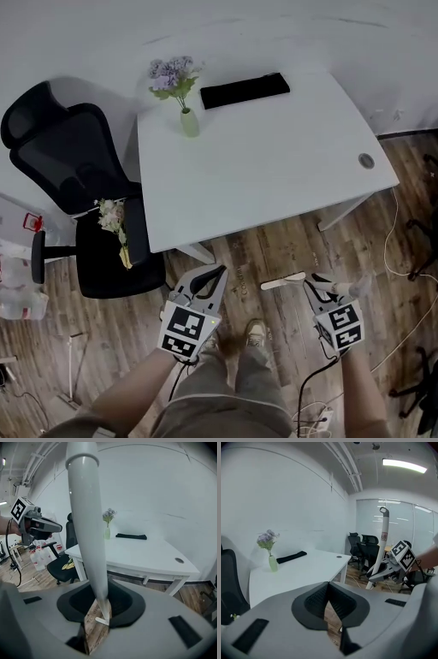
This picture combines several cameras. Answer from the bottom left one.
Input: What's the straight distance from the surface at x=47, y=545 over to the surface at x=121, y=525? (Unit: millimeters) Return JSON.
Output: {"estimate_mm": 1046}
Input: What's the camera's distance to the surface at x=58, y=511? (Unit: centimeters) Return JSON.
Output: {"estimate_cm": 96.3}
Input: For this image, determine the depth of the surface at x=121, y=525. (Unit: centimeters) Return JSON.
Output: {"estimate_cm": 76.0}
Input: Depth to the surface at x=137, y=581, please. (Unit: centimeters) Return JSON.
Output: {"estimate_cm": 102.6}
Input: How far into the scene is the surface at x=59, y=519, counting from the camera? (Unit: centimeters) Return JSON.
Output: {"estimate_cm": 104.5}
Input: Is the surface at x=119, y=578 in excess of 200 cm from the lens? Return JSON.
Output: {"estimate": false}
